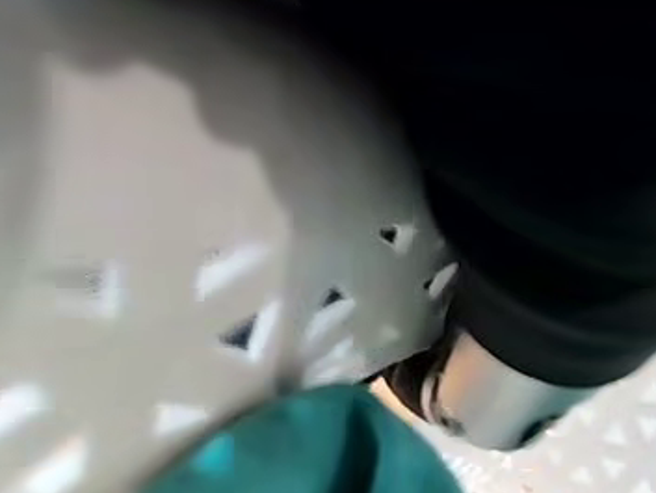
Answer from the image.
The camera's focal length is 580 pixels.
- Tell which is farther away: the spot at pixel x=545, y=423 or the spot at pixel x=86, y=456.
Options: the spot at pixel x=545, y=423 | the spot at pixel x=86, y=456
- the spot at pixel x=545, y=423
- What's the difference between how far the spot at pixel x=521, y=332 is and how far the spot at pixel x=75, y=125 is from the camera?
Options: 26 millimetres | 73 millimetres | 52 millimetres | 37 millimetres
- 37 millimetres
- How far is the spot at pixel x=283, y=214 located from the spot at pixel x=545, y=423?
Options: 126 millimetres | 21 millimetres | 38 millimetres | 69 millimetres
- 69 millimetres
- What depth would a depth sensor at the camera report for the spot at pixel x=283, y=214?
Options: 132 millimetres | 61 millimetres | 284 millimetres
- 61 millimetres
- distance camera the spot at pixel x=166, y=207
Options: 52 millimetres | 78 millimetres
- 52 millimetres
- What's the camera depth reading for the spot at pixel x=274, y=320?
Options: 33 millimetres | 66 millimetres
- 66 millimetres
